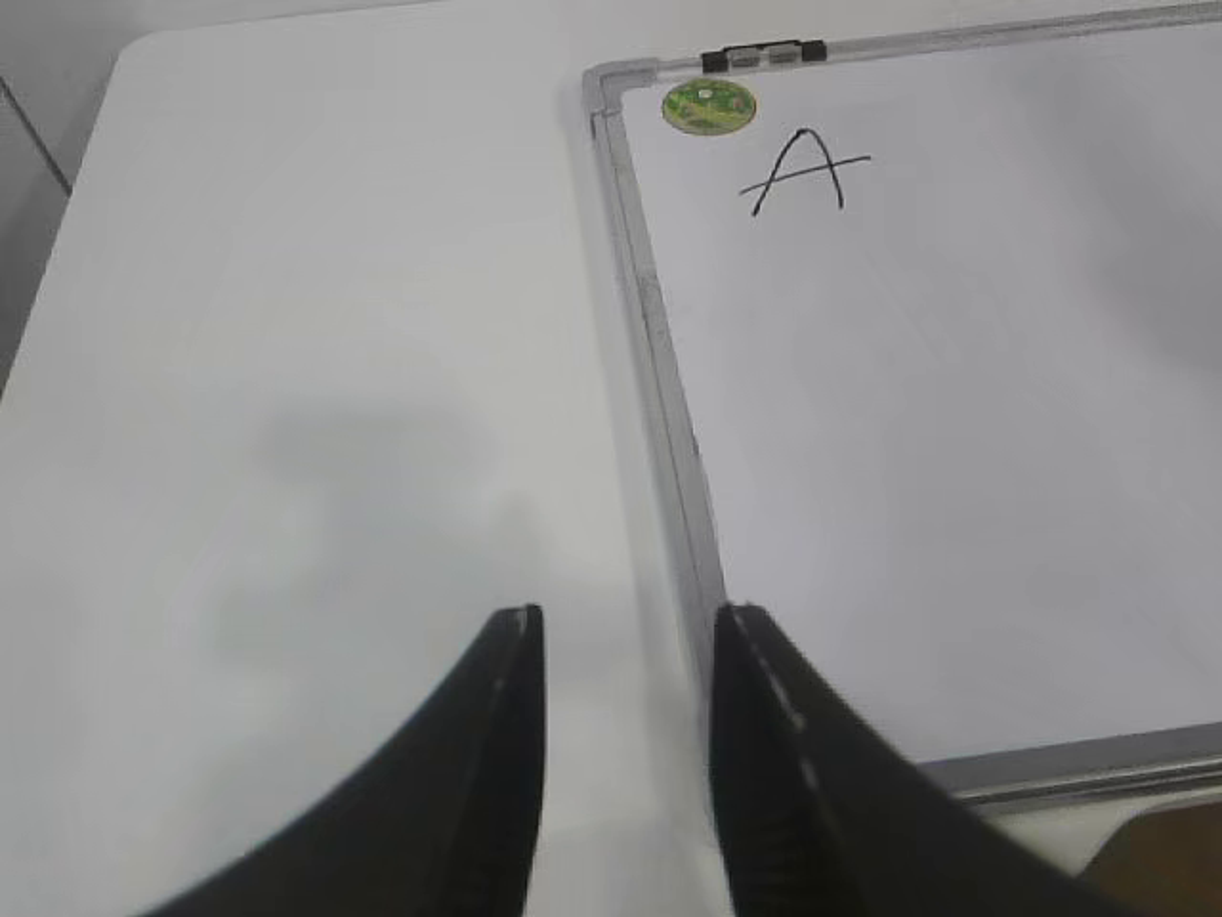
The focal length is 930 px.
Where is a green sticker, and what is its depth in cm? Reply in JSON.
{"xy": [701, 106], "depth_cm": 57.7}
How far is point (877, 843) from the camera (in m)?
0.069
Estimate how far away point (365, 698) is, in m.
0.358
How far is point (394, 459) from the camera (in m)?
0.425
